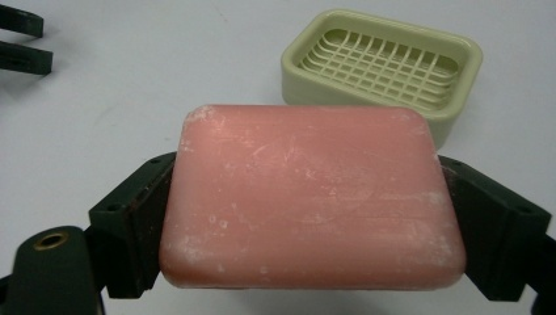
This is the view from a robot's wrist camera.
i need to know: does the pale green soap dish at (x=363, y=59) go farther from the camera or closer to the camera when it's moved to the pink soap bar at (x=310, y=202)?
=> closer
Holding the camera still, in which sideways direction must the pale green soap dish at (x=363, y=59) be moved to be centred in the image?
=> left
In image coordinates, must the pink soap bar at (x=310, y=202) move up or down to reach the pale green soap dish at (x=363, y=59)?
=> up
Does the pink soap bar at (x=310, y=202) measure under 0.06 meters across? True or false?
=> True
